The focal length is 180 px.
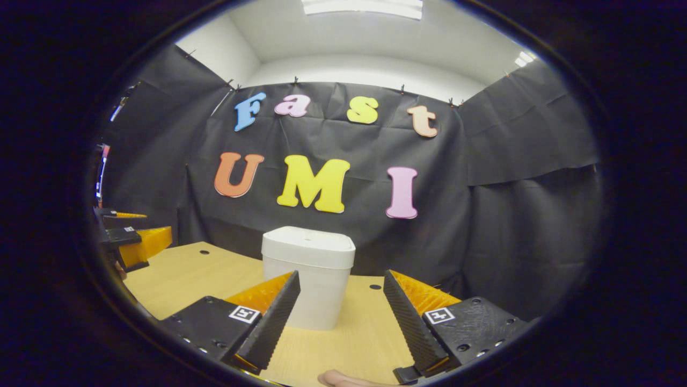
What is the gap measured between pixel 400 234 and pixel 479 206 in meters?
0.472

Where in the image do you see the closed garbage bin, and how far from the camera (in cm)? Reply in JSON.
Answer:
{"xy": [308, 277], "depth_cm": 31.5}

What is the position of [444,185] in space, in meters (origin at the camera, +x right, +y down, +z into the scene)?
(0.543, -0.085, 0.834)

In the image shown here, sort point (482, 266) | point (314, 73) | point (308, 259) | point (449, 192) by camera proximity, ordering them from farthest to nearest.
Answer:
point (314, 73) → point (449, 192) → point (482, 266) → point (308, 259)

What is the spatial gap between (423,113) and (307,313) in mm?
1234

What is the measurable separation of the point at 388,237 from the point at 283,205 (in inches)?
22.22

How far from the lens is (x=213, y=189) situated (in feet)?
2.642

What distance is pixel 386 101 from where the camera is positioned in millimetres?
924

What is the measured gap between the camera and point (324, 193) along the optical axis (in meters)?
0.850

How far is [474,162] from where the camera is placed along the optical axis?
2.513ft

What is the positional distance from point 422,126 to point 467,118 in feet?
1.209

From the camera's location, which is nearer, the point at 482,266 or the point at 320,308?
the point at 320,308

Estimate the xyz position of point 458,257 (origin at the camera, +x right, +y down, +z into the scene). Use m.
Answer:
(0.631, 0.370, 0.759)

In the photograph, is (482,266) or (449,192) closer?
(482,266)

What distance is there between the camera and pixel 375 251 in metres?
0.816

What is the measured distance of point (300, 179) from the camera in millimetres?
856

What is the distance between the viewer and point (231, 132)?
859 millimetres

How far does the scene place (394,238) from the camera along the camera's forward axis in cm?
81.7
